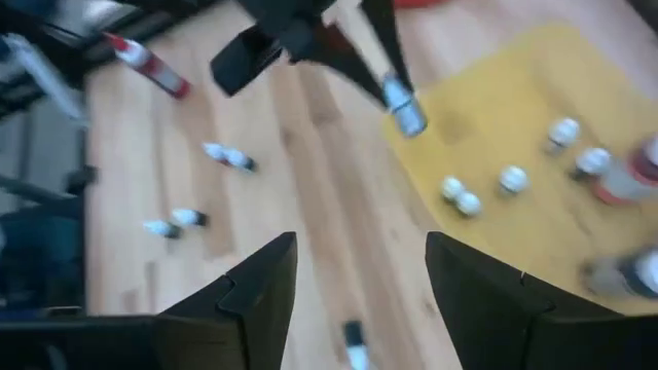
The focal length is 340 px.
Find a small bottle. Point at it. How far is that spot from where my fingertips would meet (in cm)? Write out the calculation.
Where the fingertips would meet: at (362, 244), depth ≈ 10.9 cm
Small bottle: at (565, 130), depth ≈ 28.9 cm
Forward = object depth - fingertip depth = 28.9 - 10.9 = 18.0 cm
Right of the fingertips ≈ 19.5 cm
Down from the fingertips ≈ -6.9 cm
Straight-line distance = sqrt(forward^2 + right^2 + down^2) = sqrt(18.0^2 + 19.5^2 + (-6.9)^2) = 27.4 cm
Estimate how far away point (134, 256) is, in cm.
43.9
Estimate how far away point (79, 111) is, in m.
0.543
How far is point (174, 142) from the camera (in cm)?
47.7
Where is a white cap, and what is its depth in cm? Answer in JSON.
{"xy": [453, 188], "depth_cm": 30.7}
